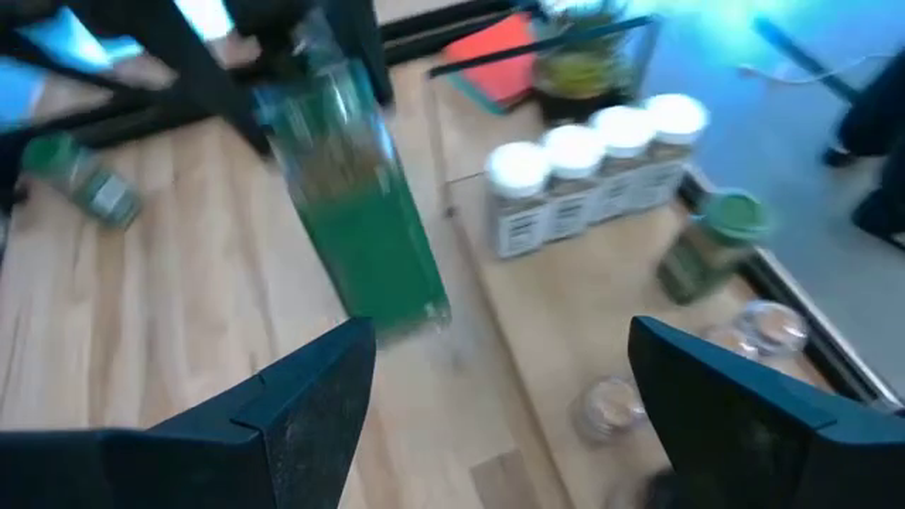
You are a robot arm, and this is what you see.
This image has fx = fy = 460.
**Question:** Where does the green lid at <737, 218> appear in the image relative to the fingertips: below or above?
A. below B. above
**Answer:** B. above

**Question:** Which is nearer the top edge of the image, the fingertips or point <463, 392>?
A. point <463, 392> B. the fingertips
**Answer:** B. the fingertips

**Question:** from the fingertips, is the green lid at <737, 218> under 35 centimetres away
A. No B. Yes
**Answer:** B. Yes

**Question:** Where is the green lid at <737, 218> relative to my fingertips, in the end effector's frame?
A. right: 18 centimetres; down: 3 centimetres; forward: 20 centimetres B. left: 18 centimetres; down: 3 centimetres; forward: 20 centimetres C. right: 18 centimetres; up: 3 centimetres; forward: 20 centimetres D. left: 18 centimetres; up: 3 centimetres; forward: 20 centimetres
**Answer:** A. right: 18 centimetres; down: 3 centimetres; forward: 20 centimetres

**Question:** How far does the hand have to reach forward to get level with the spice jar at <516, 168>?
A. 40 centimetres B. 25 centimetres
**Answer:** B. 25 centimetres

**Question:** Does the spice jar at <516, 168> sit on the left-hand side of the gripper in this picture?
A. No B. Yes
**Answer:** A. No

